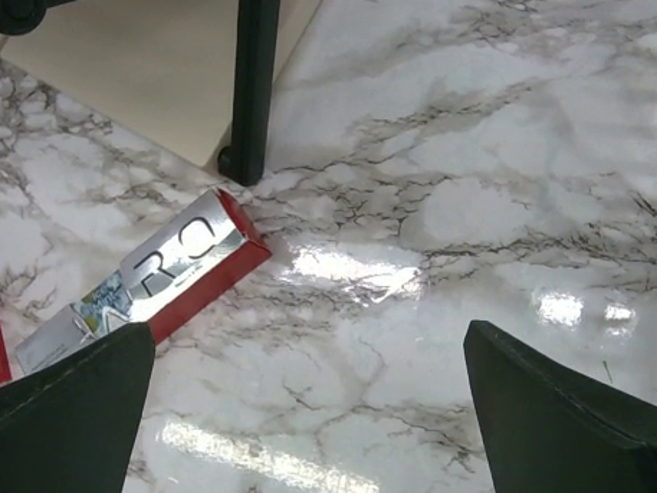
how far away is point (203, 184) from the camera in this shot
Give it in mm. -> Approx. 418mm
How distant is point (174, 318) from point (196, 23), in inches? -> Approx. 8.4in
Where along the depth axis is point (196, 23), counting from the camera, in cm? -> Approx. 41.3cm
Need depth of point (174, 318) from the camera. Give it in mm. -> Approx. 386mm
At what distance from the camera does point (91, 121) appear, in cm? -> Approx. 46.0cm
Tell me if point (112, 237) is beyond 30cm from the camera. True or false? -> True
